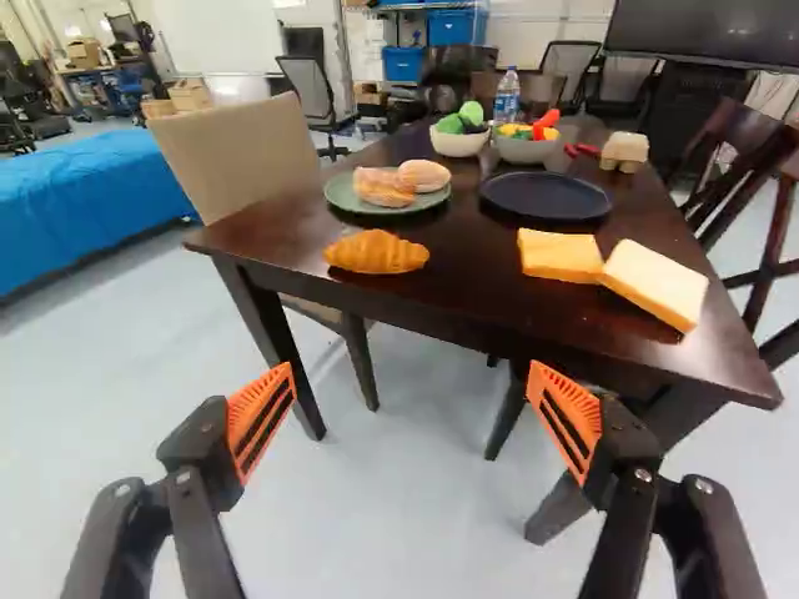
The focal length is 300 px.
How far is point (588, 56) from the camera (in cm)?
253.3
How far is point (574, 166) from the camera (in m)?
0.768
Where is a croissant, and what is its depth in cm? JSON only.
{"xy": [376, 251], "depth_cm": 38.4}
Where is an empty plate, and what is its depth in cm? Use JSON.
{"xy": [547, 195], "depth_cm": 60.7}
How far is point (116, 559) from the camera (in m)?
0.081
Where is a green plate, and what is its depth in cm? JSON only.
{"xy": [340, 195], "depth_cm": 58.2}
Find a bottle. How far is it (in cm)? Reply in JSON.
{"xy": [507, 96], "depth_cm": 81.8}
